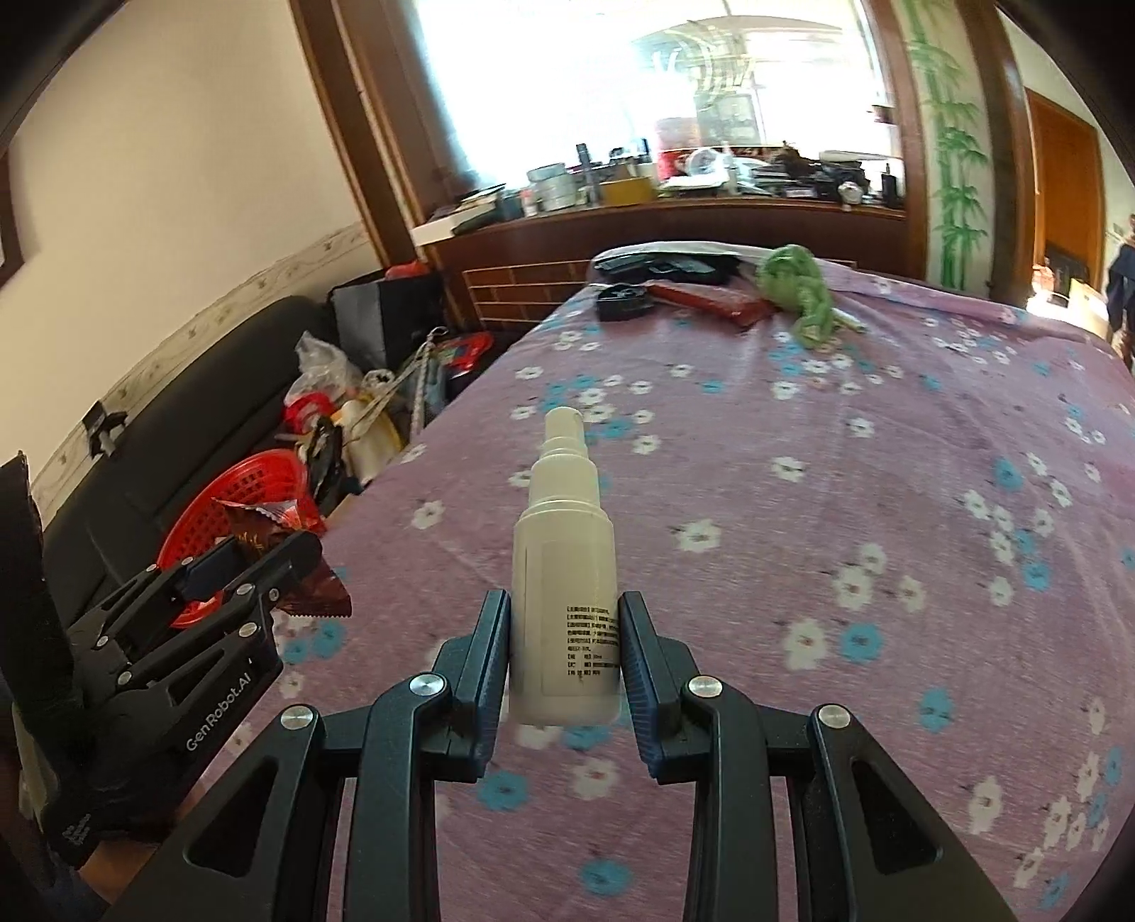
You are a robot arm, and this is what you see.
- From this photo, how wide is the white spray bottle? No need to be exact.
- ~3 centimeters.
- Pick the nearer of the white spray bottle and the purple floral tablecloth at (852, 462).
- The white spray bottle.
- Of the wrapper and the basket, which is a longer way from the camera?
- The basket.
